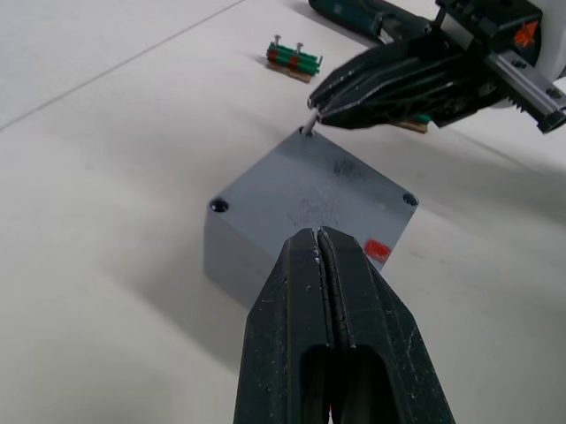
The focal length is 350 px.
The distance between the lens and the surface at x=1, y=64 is 25.3 cm.
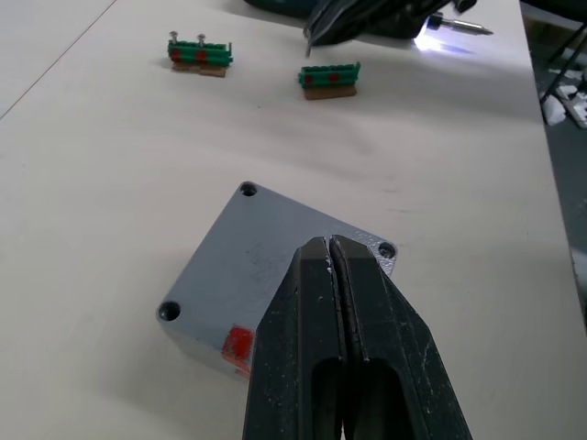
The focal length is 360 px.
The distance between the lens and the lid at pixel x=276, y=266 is 14.1 cm.
